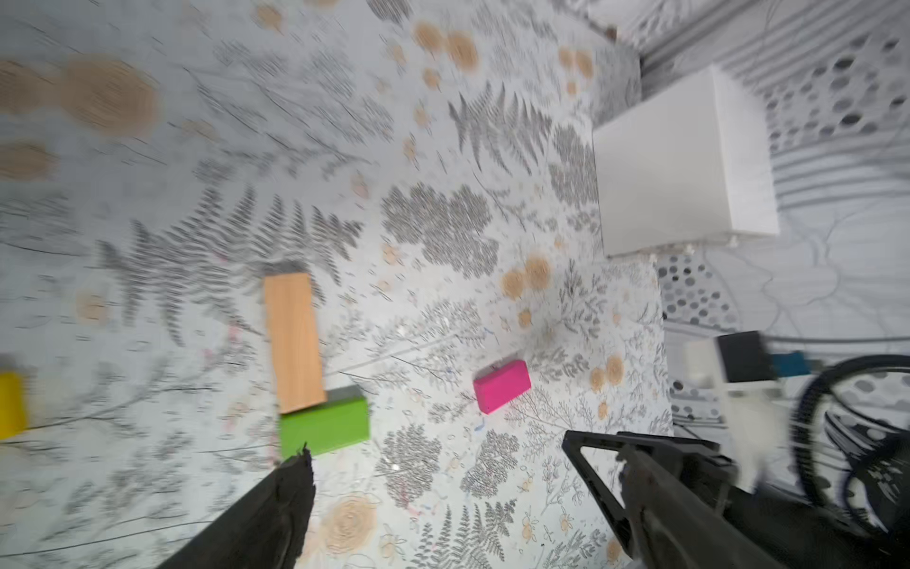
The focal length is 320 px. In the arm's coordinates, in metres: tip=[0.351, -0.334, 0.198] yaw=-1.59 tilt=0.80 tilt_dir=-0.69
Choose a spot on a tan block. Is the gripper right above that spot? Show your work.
Tan block: pixel (294, 342)
Going straight down, the gripper lands at: (333, 382)
Error right in the image: about -0.030 m
Error up in the image: about 0.030 m
Image right, in the arm's axes = (cos(yaw), sin(yaw)) = (cos(-1.59), sin(-1.59)) = (-0.019, -1.000)
Image up, in the arm's axes = (-sin(yaw), cos(yaw)) = (1.000, -0.019)
Move = error right * image right + error up * image up = -0.030 * (-0.019, -1.000) + 0.030 * (1.000, -0.019) = (0.031, 0.029) m
Goal = tip + move = (0.351, -0.334) + (0.031, 0.029) = (0.382, -0.305) m
Length of the move = sqrt(0.031^2 + 0.029^2) = 0.042 m
Lined up (within 0.02 m)? 0.042 >= 0.02, so no
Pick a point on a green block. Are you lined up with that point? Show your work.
Green block: pixel (323, 426)
Going straight down, the gripper lands at: (333, 382)
Error right in the image: about -0.007 m
Error up in the image: about -0.026 m
Image right, in the arm's axes = (cos(yaw), sin(yaw)) = (cos(-1.59), sin(-1.59)) = (-0.019, -1.000)
Image up, in the arm's axes = (-sin(yaw), cos(yaw)) = (1.000, -0.019)
Move = error right * image right + error up * image up = -0.007 * (-0.019, -1.000) + (-0.026) * (1.000, -0.019) = (-0.026, 0.007) m
Goal = tip + move = (0.351, -0.334) + (-0.026, 0.007) = (0.325, -0.327) m
Length of the move = sqrt((-0.026)^2 + 0.007^2) = 0.027 m
Lined up (within 0.02 m)? 0.027 >= 0.02, so no
